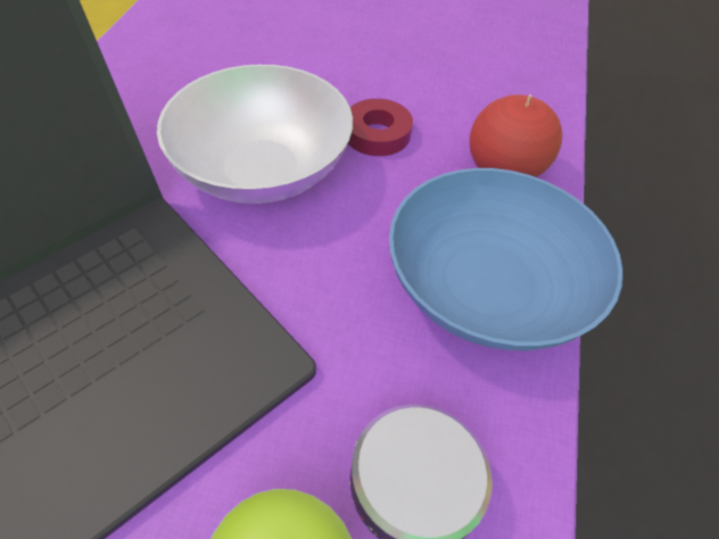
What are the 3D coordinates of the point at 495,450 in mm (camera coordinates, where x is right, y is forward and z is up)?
(92, 384, -123)

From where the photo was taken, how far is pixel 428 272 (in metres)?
0.464

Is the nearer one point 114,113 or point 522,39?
point 114,113

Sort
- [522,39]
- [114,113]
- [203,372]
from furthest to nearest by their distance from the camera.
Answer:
[522,39] > [114,113] > [203,372]

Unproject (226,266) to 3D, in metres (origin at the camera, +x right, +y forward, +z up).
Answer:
(-0.111, 0.450, 0.002)

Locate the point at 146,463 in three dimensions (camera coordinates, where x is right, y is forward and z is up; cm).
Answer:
(-13.9, 34.9, -12.6)

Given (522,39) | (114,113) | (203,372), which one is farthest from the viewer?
(522,39)

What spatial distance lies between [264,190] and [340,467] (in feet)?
0.729

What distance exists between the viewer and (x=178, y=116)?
51.4cm

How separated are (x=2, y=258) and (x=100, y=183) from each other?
9.7 cm

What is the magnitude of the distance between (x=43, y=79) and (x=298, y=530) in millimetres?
353

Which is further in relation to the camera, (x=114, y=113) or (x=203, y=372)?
(x=114, y=113)

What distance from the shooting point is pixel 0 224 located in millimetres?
406

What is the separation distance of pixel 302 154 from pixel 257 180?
5.5 cm

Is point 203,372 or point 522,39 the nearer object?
point 203,372

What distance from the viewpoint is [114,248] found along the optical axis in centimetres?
45.1

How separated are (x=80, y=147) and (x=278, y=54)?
1.031ft

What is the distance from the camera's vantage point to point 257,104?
562 mm

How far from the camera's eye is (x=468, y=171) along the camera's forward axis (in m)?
0.480

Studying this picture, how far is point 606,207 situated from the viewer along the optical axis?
1.834 m

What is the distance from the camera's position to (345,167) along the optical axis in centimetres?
54.5

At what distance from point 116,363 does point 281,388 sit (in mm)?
123

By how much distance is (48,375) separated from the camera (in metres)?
0.379
